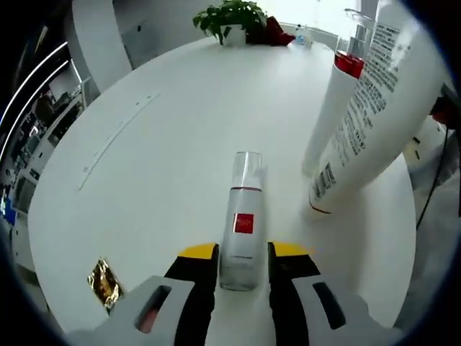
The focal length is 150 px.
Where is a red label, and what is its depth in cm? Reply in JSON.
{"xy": [242, 220], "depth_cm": 11.1}
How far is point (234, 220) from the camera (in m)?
0.112
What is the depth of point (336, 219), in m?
0.129
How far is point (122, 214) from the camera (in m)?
0.149
